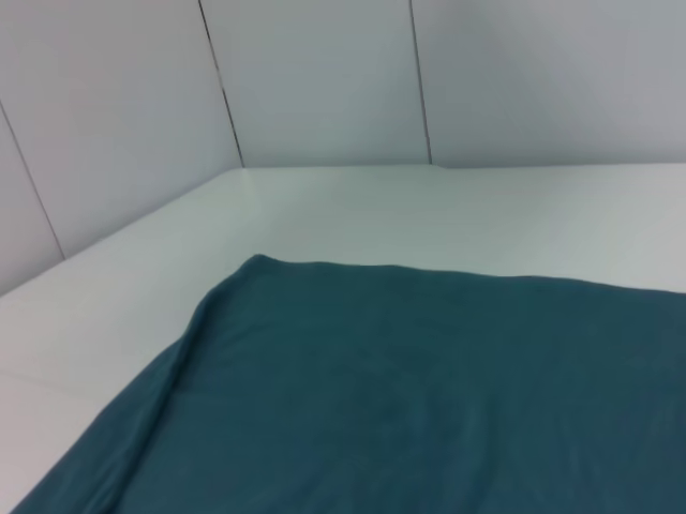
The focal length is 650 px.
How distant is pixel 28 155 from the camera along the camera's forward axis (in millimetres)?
853

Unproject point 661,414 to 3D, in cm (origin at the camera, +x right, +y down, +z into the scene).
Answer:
(19.3, 9.6, 40.7)

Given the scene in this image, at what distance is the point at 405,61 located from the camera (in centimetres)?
91.9

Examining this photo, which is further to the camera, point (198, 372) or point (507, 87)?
point (507, 87)

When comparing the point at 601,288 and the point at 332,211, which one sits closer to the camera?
the point at 601,288

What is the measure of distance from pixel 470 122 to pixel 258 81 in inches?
14.61

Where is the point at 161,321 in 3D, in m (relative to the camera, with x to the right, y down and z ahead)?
(-0.192, 0.063, 0.663)

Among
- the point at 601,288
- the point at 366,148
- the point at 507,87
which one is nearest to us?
the point at 601,288

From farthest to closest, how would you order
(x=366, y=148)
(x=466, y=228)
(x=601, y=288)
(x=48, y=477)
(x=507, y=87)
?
(x=366, y=148) → (x=507, y=87) → (x=466, y=228) → (x=601, y=288) → (x=48, y=477)

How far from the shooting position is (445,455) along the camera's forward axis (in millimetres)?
411

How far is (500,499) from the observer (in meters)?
0.371

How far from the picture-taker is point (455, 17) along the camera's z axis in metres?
0.856

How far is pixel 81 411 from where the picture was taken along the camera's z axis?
539 millimetres

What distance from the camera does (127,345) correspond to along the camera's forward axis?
2.069 ft

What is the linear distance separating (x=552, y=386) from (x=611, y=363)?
0.156ft

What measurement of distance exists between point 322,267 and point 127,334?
21.0 centimetres

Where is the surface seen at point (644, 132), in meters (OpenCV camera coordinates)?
(0.356, -0.155, 0.792)

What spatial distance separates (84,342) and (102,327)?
0.028 metres

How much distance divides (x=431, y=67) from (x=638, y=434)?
63.0cm

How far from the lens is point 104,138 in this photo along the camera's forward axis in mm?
944

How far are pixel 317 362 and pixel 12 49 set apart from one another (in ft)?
1.983

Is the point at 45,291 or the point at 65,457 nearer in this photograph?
the point at 65,457

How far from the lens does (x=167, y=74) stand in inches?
40.35
